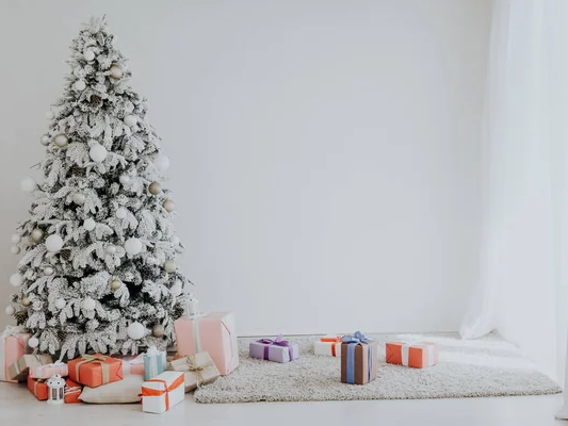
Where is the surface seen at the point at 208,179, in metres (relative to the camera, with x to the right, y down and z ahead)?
(-0.49, -0.22, 4.08)

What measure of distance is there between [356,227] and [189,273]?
1118mm

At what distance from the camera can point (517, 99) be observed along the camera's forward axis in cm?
352

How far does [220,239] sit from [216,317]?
39.9 inches

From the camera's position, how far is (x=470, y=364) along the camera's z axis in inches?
127

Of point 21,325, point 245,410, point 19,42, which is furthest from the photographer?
point 19,42

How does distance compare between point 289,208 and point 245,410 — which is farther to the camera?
point 289,208

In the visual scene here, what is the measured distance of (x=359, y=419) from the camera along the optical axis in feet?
8.14

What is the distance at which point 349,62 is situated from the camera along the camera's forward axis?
409cm

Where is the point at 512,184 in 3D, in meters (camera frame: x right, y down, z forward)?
(1.29, -0.16, 3.60)

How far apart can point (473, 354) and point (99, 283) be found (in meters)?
2.01

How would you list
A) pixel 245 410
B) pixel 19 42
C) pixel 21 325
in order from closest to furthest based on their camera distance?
pixel 245 410, pixel 21 325, pixel 19 42

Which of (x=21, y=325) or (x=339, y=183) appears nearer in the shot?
(x=21, y=325)

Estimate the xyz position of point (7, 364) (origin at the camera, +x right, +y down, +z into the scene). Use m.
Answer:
(-1.36, 0.75, 3.11)

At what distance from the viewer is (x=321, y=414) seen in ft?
8.33

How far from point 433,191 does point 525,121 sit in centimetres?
83

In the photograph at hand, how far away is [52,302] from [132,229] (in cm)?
52

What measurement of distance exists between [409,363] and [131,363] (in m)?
1.37

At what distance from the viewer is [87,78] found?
3.22m

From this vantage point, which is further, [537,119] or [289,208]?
[289,208]

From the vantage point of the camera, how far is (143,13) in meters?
4.06

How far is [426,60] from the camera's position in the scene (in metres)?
4.10

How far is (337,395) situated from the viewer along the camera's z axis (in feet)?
8.98
